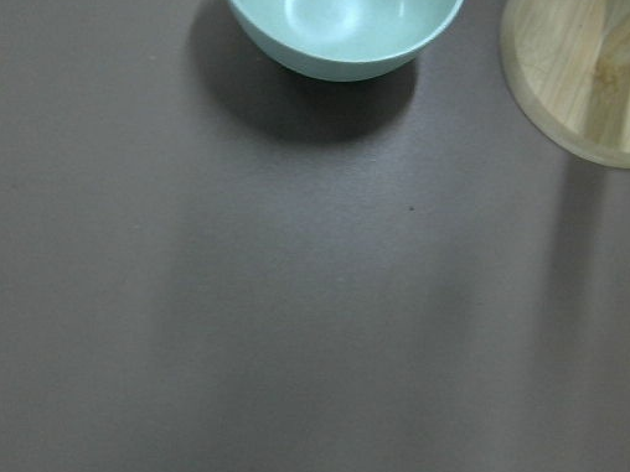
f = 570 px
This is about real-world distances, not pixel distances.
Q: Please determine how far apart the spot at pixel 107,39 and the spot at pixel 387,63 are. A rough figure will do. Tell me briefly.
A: Best guess: 16 centimeters.
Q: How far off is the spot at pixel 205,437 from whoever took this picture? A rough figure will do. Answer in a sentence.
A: I'd say 28 centimeters.
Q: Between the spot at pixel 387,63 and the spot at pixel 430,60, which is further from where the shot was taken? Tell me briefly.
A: Farther: the spot at pixel 430,60
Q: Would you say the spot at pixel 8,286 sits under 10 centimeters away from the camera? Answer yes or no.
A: no
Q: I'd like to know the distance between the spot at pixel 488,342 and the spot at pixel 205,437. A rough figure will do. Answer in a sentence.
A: My estimate is 16 centimeters.
